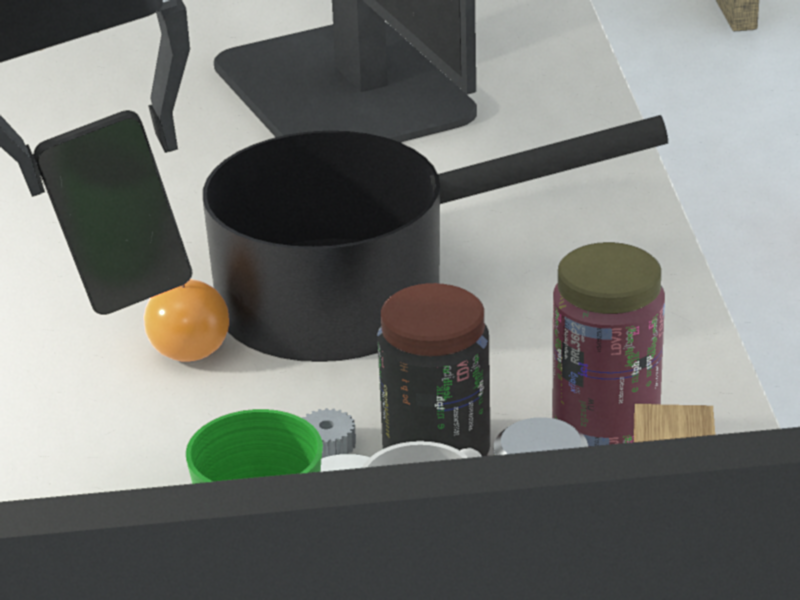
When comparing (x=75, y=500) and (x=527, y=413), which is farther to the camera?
(x=527, y=413)

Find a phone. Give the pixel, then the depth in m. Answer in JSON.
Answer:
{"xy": [114, 211], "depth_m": 1.340}

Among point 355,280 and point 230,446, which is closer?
point 230,446

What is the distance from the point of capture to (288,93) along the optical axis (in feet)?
6.108

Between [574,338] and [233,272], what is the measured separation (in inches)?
11.52

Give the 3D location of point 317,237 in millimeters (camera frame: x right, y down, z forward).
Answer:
(-63, -48, 1667)

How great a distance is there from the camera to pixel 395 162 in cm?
161.2

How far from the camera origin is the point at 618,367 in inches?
52.86

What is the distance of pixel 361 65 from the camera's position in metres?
1.846

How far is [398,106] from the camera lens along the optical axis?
183.5 cm

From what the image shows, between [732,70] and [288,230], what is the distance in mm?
2124

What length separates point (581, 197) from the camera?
1.717 m

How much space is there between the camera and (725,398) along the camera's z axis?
148.1cm

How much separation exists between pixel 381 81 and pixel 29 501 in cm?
116.2

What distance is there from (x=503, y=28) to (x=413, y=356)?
0.681 meters

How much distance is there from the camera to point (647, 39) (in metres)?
3.762

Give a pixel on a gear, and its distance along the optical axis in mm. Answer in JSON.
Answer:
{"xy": [334, 431], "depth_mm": 1436}

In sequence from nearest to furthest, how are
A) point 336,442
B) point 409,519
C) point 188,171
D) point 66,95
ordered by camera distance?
point 409,519 → point 336,442 → point 188,171 → point 66,95

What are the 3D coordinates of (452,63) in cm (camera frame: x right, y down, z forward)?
(4.0, -17.8, 163.7)
